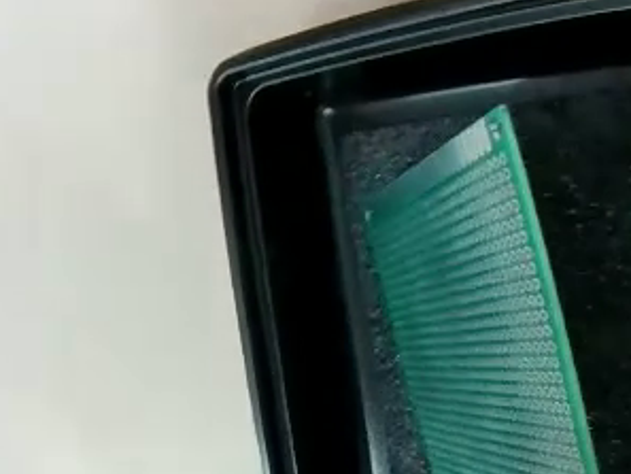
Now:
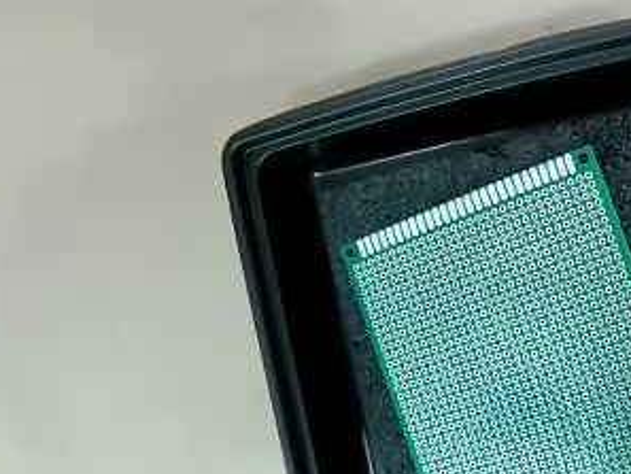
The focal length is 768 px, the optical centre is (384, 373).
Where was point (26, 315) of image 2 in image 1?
[41, 239]
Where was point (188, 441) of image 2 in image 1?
[187, 394]
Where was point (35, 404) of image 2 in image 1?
[47, 333]
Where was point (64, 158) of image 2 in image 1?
[81, 74]
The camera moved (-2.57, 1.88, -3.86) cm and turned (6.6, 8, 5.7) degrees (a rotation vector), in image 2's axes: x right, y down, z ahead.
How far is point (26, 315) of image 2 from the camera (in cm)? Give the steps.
In image 1: (41, 239)
Lens distortion: too large to triangulate
Estimated depth ~ 30.2 cm
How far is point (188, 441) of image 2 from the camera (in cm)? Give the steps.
In image 1: (187, 394)
Lens distortion: small
With the camera's turn undone = (187, 394) rotated by (-6.6, -8, -5.7) degrees = (73, 513)
Shift in x = 73 - 188 = -115 px
Pixels from centre = 73 - 384 = -311 px
Depth = (focal length * move right - pixels from centre * move ahead) / shift = (768 * (-2.57) - (-311) * (-3.86)) / (-115) = (-1973.76 - 1200.46) / (-115) = -3174.22 / (-115) = 27.6 cm
